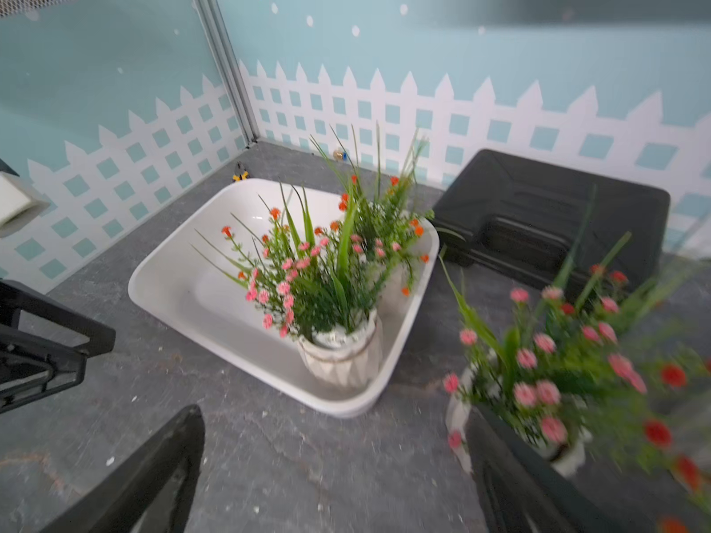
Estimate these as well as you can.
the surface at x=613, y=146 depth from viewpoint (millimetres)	406
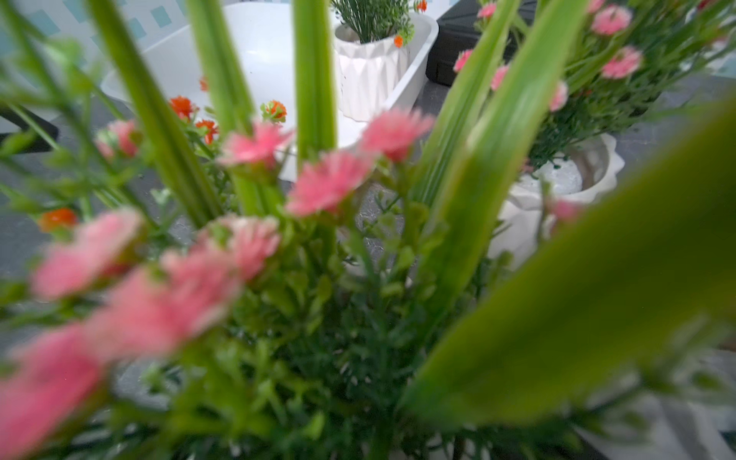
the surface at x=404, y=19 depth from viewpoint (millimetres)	247
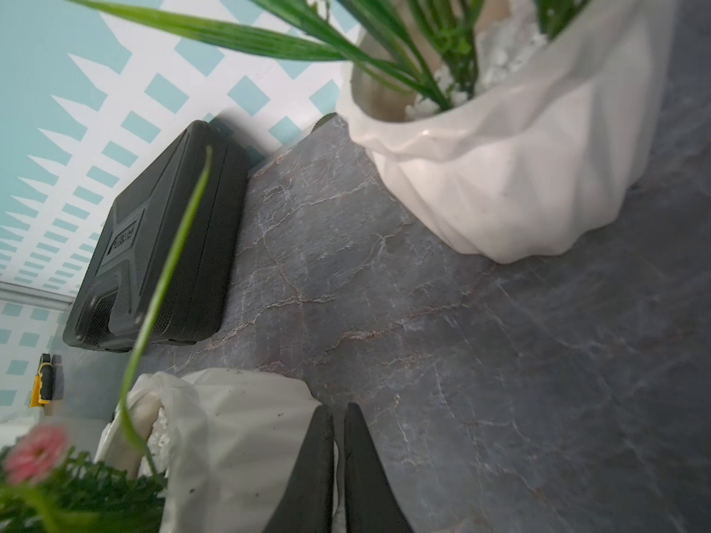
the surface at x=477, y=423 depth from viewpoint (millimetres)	120
